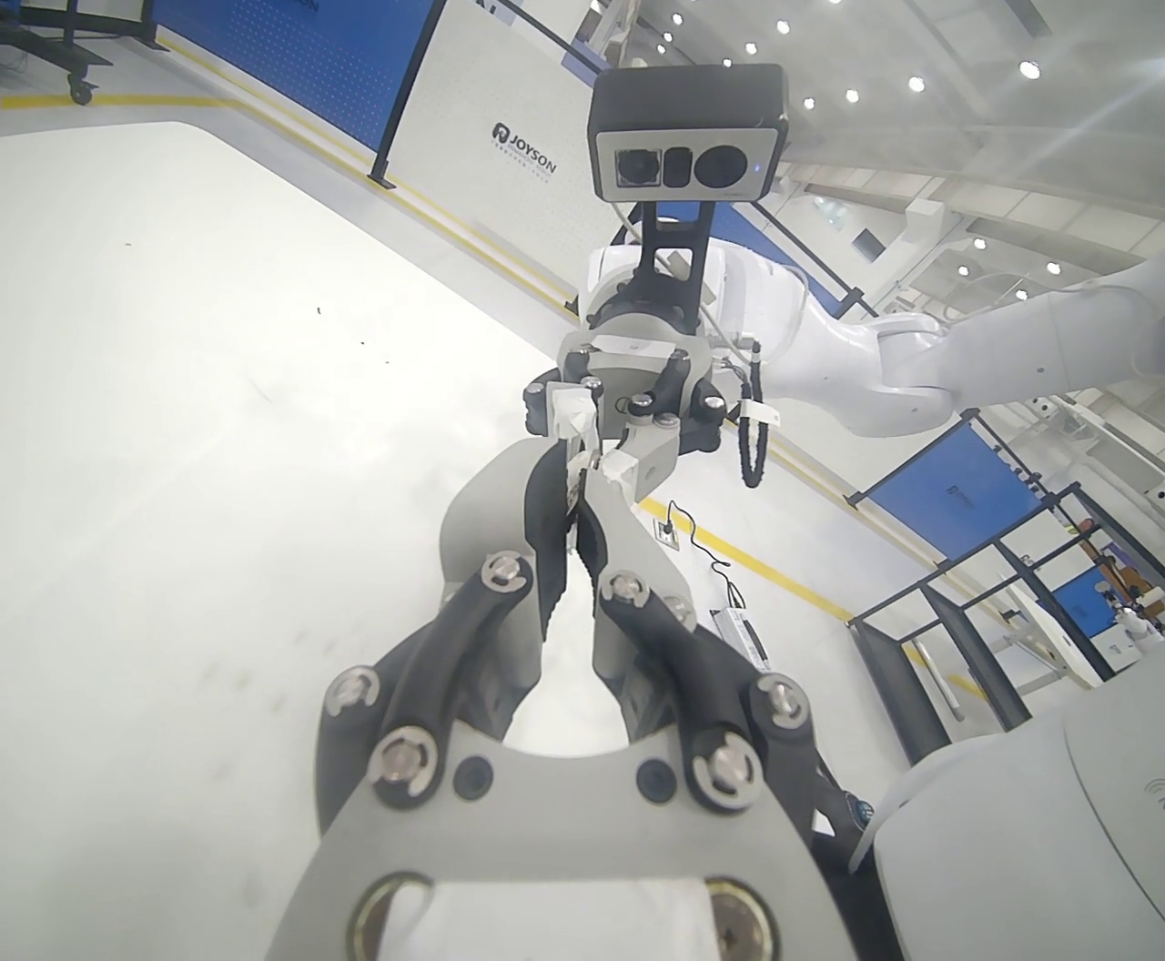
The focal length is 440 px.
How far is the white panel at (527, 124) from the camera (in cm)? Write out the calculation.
Physical size: about 94.2 cm
Opposite edges: (466, 221), (563, 68)
Apparent size = sqrt((563 - 466)^2 + (221 - 68)^2) = 181 px
Distance = focal length * physical size / apparent size = 440 * 94.2 / 181 = 229.0 cm
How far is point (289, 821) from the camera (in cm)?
15.8
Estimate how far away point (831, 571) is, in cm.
241.4
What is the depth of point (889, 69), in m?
3.682
